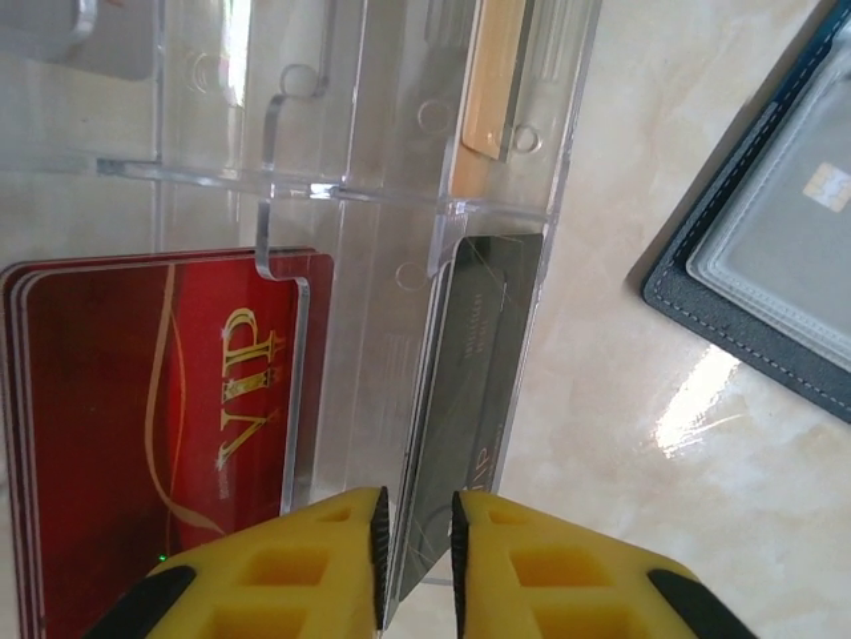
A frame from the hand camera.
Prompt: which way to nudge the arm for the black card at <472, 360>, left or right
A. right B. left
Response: A.

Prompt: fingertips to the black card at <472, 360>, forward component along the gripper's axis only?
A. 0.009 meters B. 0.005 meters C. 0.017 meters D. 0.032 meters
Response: D.

